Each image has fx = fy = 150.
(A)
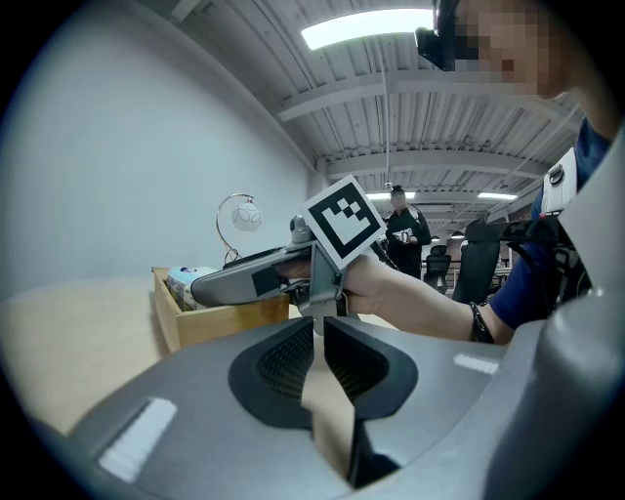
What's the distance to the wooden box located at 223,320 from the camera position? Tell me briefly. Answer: In camera coordinates, the wooden box located at 223,320 has a depth of 10.7 cm.
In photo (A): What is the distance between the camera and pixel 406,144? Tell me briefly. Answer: The depth of pixel 406,144 is 222.3 cm.
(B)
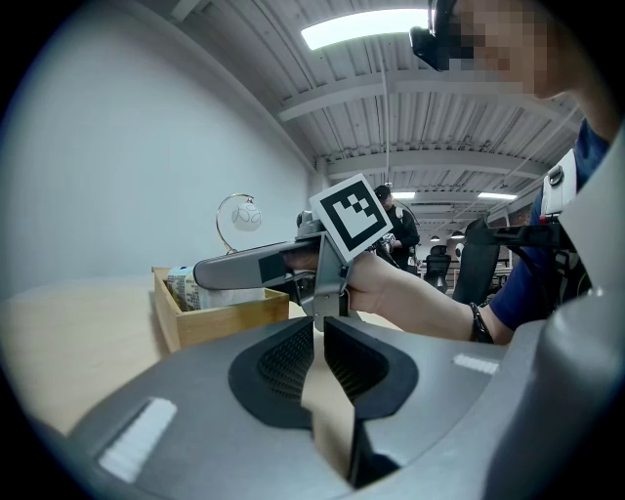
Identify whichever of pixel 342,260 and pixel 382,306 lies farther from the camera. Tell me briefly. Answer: Seen from the camera, of pixel 342,260 and pixel 382,306 the further one is pixel 382,306.
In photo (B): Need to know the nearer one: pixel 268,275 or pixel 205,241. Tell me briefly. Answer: Measured from the camera, the closer of pixel 268,275 and pixel 205,241 is pixel 268,275.
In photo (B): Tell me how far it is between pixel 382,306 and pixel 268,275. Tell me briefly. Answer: Between pixel 382,306 and pixel 268,275, the distance is 12.7 cm.
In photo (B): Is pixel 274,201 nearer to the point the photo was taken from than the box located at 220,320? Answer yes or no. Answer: No.
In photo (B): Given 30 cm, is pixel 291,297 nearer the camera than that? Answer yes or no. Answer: Yes.
